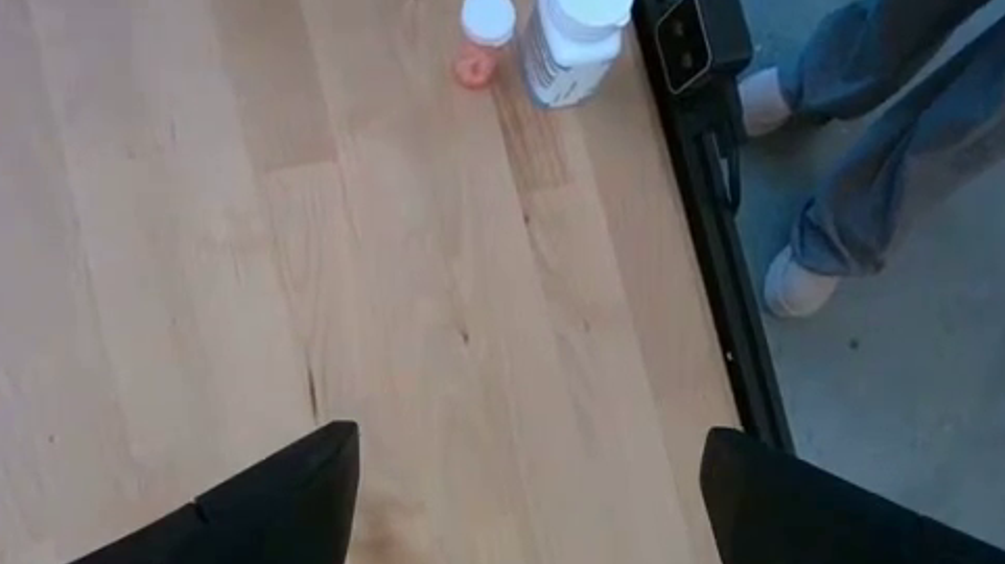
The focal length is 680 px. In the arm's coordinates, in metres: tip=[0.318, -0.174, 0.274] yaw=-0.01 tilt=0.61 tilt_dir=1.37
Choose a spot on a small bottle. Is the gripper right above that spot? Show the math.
Small bottle: pixel (487, 9)
Spot straight below the gripper: (427, 496)
Offset right in the image ≈ 0.021 m
Offset up in the image ≈ 0.237 m
Image right, in the arm's axes = (cos(yaw), sin(yaw)) = (cos(-0.01), sin(-0.01)) = (1.000, -0.010)
Image up, in the arm's axes = (-sin(yaw), cos(yaw)) = (0.010, 1.000)
Move = offset right × image right + offset up × image up = 0.021 × (1.000, -0.010) + 0.237 × (0.010, 1.000) = (0.023, 0.237) m
Target = tip + move = (0.318, -0.174) + (0.023, 0.237) = (0.341, 0.063) m
Length of the move = √(0.023² + 0.237²) = 0.238 m
Lined up (within 0.02 m)? 0.238 ≥ 0.02, so no
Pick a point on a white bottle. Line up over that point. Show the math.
White bottle: pixel (583, 32)
Spot straight below the gripper: (427, 496)
Offset right in the image ≈ 0.066 m
Offset up in the image ≈ 0.219 m
Image right, in the arm's axes = (cos(yaw), sin(yaw)) = (cos(-0.01), sin(-0.01)) = (1.000, -0.010)
Image up, in the arm's axes = (-sin(yaw), cos(yaw)) = (0.010, 1.000)
Move = offset right × image right + offset up × image up = 0.066 × (1.000, -0.010) + 0.219 × (0.010, 1.000) = (0.068, 0.218) m
Target = tip + move = (0.318, -0.174) + (0.068, 0.218) = (0.386, 0.044) m
Length of the move = √(0.068² + 0.218²) = 0.228 m
Lined up before moving (within 0.02 m)? 0.228 ≥ 0.02, so no
